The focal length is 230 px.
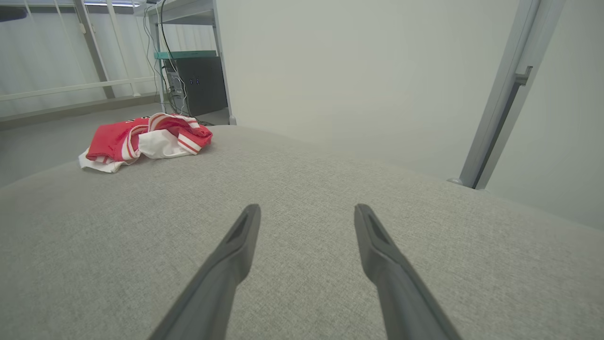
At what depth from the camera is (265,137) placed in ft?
1.533

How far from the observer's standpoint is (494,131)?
49.5 centimetres

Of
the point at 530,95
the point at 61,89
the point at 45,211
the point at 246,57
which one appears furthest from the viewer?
the point at 61,89

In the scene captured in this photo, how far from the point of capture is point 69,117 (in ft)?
5.930

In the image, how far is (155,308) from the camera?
0.493ft

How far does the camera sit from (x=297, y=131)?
2.845ft

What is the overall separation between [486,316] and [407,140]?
0.552 metres

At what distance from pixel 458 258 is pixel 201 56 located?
2.058m

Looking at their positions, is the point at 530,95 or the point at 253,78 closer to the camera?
the point at 530,95

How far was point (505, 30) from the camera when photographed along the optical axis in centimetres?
42.2

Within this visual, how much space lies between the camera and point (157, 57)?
152.0 cm

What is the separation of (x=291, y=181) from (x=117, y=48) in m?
2.488

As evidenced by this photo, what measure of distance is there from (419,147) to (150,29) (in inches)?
69.49

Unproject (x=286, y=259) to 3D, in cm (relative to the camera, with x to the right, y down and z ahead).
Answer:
(-1.2, 5.4, 17.9)

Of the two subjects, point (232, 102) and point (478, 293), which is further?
point (232, 102)

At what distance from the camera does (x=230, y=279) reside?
0.073 m

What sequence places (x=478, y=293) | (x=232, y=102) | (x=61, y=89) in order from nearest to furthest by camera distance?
(x=478, y=293) → (x=232, y=102) → (x=61, y=89)

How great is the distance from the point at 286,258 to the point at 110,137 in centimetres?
35.3

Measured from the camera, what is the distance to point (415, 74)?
55.1cm

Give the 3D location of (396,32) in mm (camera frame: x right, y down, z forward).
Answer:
(223, -370, 541)

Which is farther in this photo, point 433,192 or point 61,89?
point 61,89

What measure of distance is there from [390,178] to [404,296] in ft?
0.866

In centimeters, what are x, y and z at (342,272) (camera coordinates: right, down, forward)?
(2.9, 6.1, 16.8)
